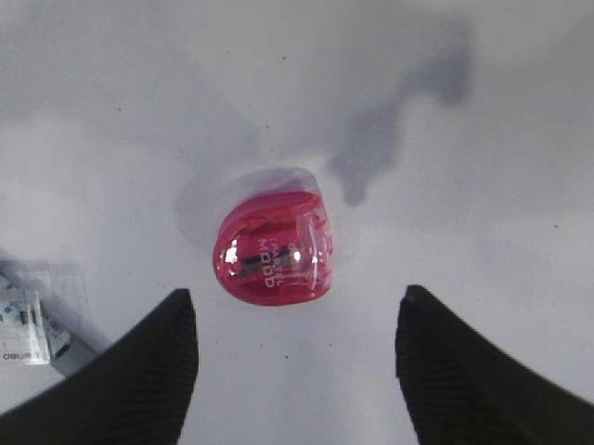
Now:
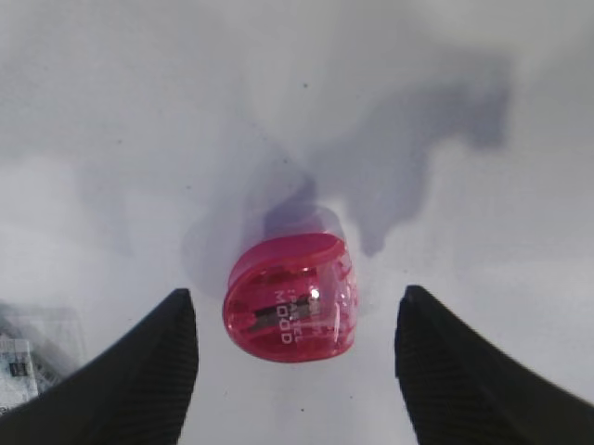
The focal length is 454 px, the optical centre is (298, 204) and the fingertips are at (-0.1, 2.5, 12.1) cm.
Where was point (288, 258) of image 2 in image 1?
[269, 211]
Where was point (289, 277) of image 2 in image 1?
[270, 228]
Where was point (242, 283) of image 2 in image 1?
[229, 234]
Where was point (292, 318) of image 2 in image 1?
[275, 264]
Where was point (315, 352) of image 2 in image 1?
[295, 296]
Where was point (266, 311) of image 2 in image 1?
[251, 259]
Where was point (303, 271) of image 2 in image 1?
[283, 223]
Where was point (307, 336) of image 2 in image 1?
[288, 282]
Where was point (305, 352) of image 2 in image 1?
[287, 296]
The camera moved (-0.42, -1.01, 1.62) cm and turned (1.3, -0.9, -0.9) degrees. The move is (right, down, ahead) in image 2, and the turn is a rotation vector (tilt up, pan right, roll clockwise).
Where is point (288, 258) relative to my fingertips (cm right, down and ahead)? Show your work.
Match in image 1: (269, 211)
Lens distortion: small
Corrected for the turn = (269, 211) rotated by (-1.3, 0.9, 0.9) degrees = (276, 221)
Shift in y = 221 − 258 = -37 px
Pixels from centre = 221 − 204 = 17 px
Depth = (focal length × move down − pixels from centre × move ahead) ÷ shift = (454 × (-1.01) − 17 × 1.62) ÷ (-37) = (-458.54 − 27.54) ÷ (-37) = -486.08 ÷ (-37) = 13.1 cm
Right of the camera = (x − centre x) × depth ÷ focal length = (288 − 298) × 13.1 ÷ 454 = -0.3 cm
Down from the camera = (y − centre y) × depth ÷ focal length = (258 − 204) × 13.1 ÷ 454 = 1.6 cm
From the fingertips = (right, down, depth) − fingertips = (-0.3, 1.6, 13.1) − (-0.1, 2.5, 12.1) = (-0.2, -0.9, 1.0) cm
Between the fingers? maybe
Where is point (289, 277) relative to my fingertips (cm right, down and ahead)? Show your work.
Match in image 1: (270, 228)
Lens distortion: small
Corrected for the turn = (270, 228) rotated by (-1.3, 0.9, 0.9) degrees = (277, 238)
Shift in y = 238 − 277 = -39 px
Pixels from centre = 238 − 204 = 34 px
Depth = (focal length × move down − pixels from centre × move ahead) ÷ shift = (454 × (-1.01) − 34 × 1.62) ÷ (-39) = (-458.54 − 55.08) ÷ (-39) = -513.62 ÷ (-39) = 13.2 cm
Right of the camera = (x − centre x) × depth ÷ focal length = (289 − 298) × 13.2 ÷ 454 = -0.3 cm
Down from the camera = (y − centre y) × depth ÷ focal length = (277 − 204) × 13.2 ÷ 454 = 2.1 cm
From the fingertips = (right, down, depth) − fingertips = (-0.3, 2.1, 13.2) − (-0.1, 2.5, 12.1) = (-0.2, -0.4, 1.1) cm
Between the fingers? maybe
